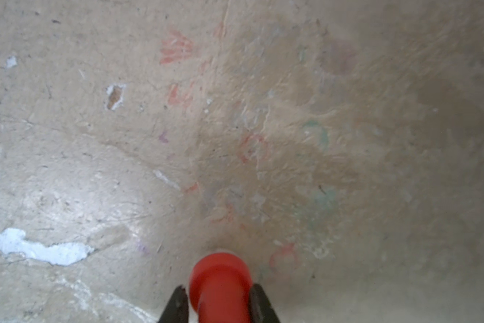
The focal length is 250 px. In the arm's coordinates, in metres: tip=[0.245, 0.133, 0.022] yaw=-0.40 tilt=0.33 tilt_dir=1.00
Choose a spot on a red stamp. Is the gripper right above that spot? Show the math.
Red stamp: at (220, 304)
Going straight down, the gripper lands at: (218, 299)
Offset right in the image ≈ 0.000 m
Offset up in the image ≈ 0.007 m (measured in the arm's xy plane; from this camera angle, the point appears below the landing spot)
Image right, in the arm's axes = (cos(yaw), sin(yaw)) = (cos(-0.40), sin(-0.40)) = (0.921, -0.389)
Image up, in the arm's axes = (-sin(yaw), cos(yaw)) = (0.389, 0.921)
Move = offset right · image right + offset up · image up = 0.000 · (0.921, -0.389) + 0.007 · (0.389, 0.921) = (0.003, 0.006) m
Goal = tip + move = (0.245, 0.133) + (0.003, 0.006) = (0.248, 0.139) m
Length of the move = √(0.003² + 0.006²) = 0.007 m
Lined up (within 0.02 m)? 0.007 < 0.02, so yes
